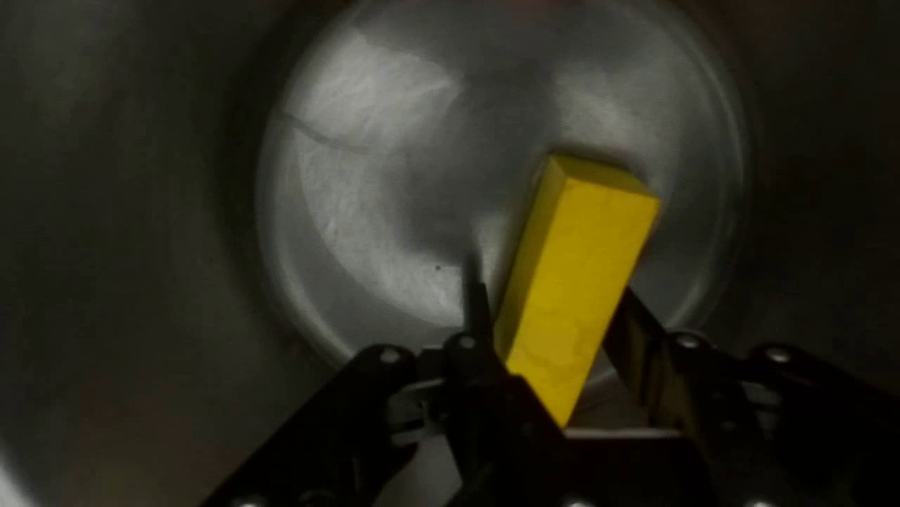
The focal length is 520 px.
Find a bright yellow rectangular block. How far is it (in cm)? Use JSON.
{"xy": [580, 267], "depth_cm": 14.3}
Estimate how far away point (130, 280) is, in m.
0.122
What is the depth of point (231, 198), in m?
0.157
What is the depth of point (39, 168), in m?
0.092
